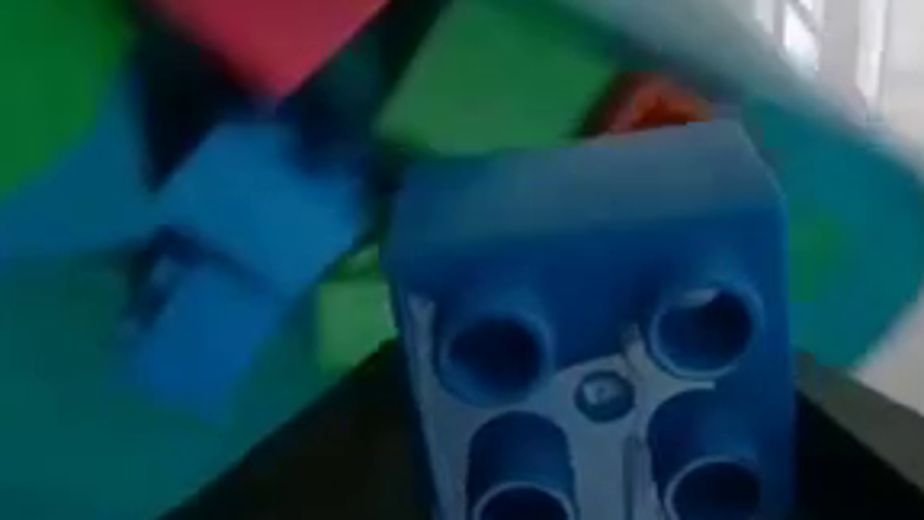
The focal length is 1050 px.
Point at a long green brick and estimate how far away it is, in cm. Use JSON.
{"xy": [502, 85], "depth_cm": 17.6}
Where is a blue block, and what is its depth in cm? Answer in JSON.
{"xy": [588, 255], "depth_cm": 8.2}
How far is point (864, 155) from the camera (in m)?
0.163
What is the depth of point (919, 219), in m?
0.161
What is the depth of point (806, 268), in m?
0.178
